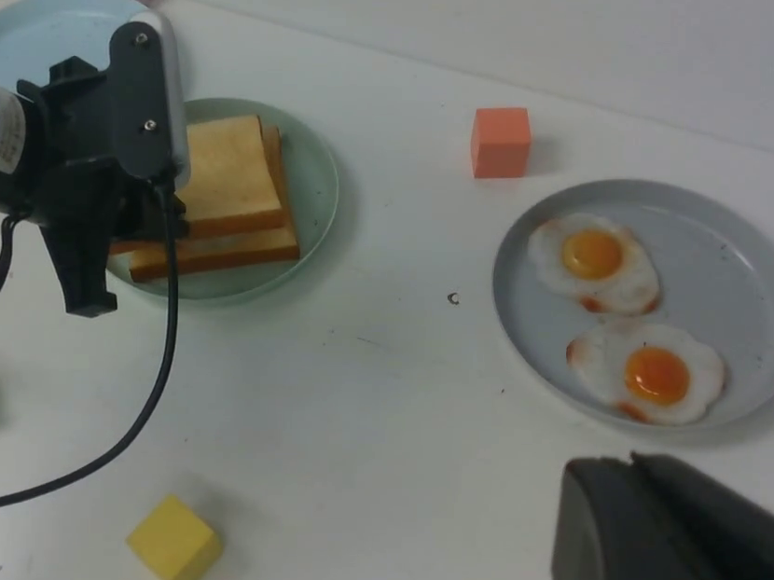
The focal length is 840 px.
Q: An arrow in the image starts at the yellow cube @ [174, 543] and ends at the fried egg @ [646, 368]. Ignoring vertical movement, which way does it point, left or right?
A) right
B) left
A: A) right
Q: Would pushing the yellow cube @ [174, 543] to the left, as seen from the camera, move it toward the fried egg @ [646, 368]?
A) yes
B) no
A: B) no
